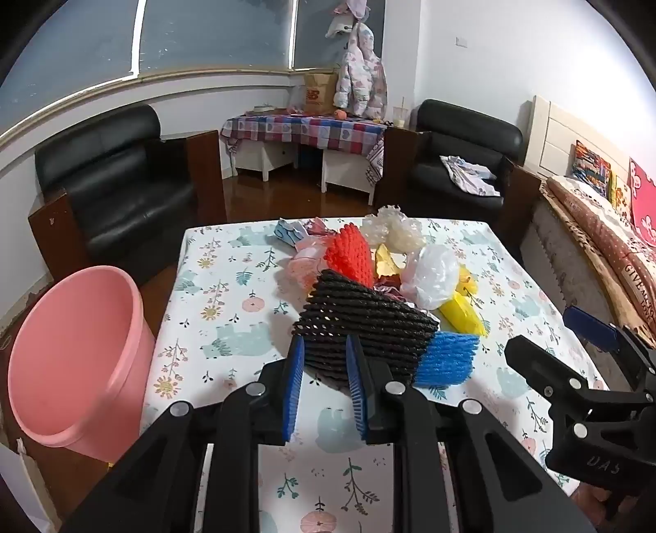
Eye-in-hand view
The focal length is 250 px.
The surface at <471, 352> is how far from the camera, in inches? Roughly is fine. 6 inches.
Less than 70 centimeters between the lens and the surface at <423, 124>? No.
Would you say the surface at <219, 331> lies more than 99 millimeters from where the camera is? Yes.
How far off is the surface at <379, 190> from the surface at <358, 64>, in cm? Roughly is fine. 95 centimeters.
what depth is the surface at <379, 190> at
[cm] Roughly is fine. 143 centimeters.
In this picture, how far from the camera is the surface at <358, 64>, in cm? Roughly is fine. 125 centimeters.
